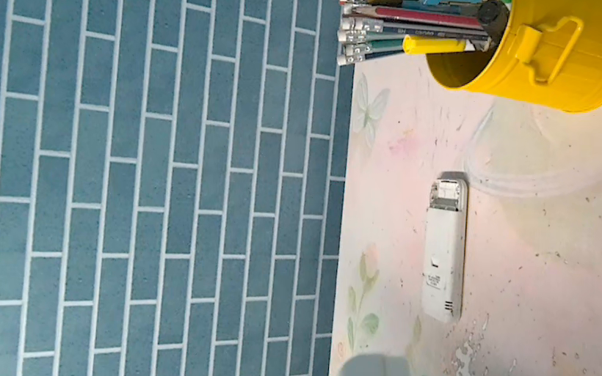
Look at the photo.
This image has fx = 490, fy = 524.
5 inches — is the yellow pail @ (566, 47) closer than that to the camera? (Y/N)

N

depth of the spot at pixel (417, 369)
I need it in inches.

The camera is separated from the spot at pixel (417, 369) by 21.7 inches.

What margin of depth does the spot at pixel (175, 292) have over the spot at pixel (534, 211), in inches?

The camera's distance to the spot at pixel (175, 292) is greater than its distance to the spot at pixel (534, 211) by 15.1 inches.

